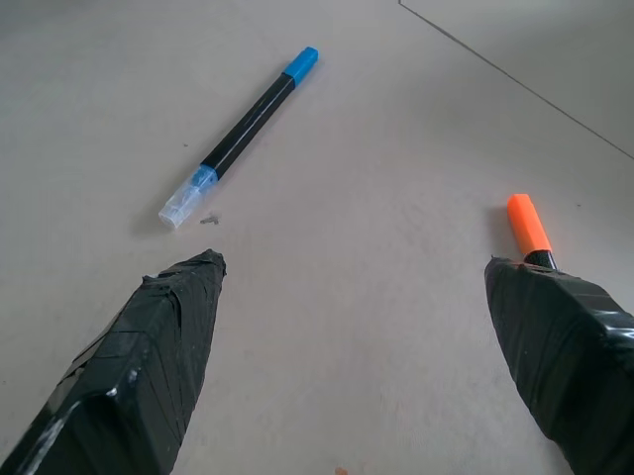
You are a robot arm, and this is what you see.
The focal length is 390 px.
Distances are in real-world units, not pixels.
(1) Distance from the point at (52, 366) to the point at (343, 287)? A rough figure will do.
Solution: 4 inches
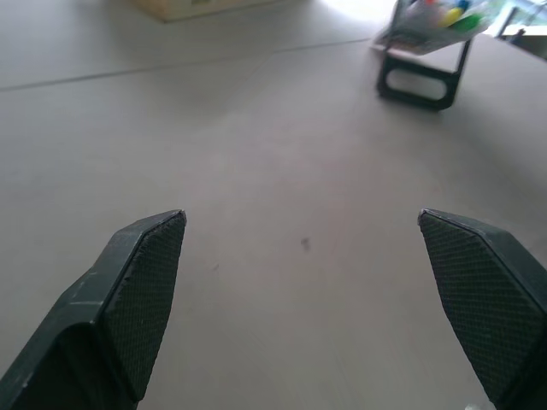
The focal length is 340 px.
(2) Distance from the point at (320, 13) to the point at (133, 259)? A rough figure will do.
Solution: 19 inches
